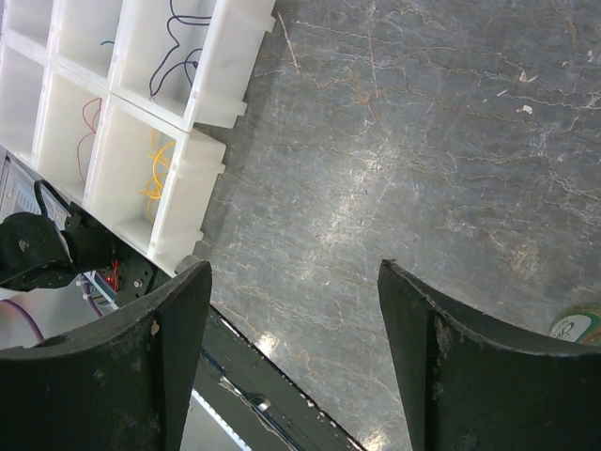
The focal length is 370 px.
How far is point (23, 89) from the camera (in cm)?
52.3
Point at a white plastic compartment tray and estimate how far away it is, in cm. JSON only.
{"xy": [165, 235], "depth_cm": 39.2}
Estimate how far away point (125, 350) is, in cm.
7.4
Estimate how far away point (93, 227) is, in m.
0.520
